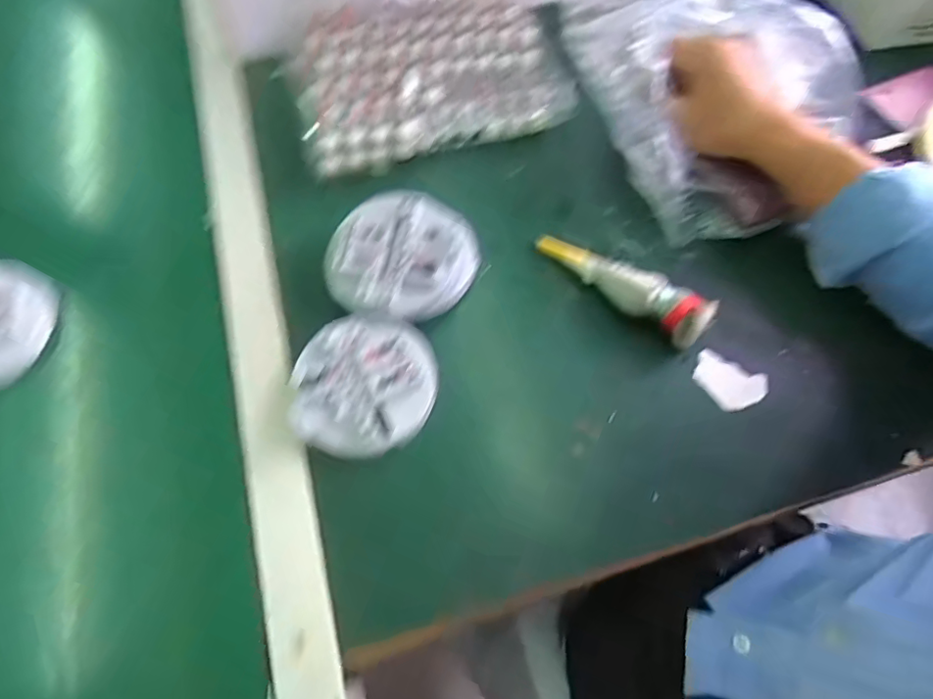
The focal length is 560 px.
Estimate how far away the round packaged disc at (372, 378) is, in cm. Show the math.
Edges: (290, 385), (438, 385)
Physical span ≈ 10.8 cm
Apparent span = 438 − 290 = 148 px
Distance = focal length × physical span ÷ apparent span = 560 × 10.8 ÷ 148 = 40.9 cm
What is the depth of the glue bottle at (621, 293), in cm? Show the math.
Edges: (534, 243), (708, 327)
Physical span ≈ 15.2 cm
Apparent span = √((708 − 534)² + (327 − 243)²) = 193 px
Distance = focal length × physical span ÷ apparent span = 560 × 15.2 ÷ 193 = 44.1 cm
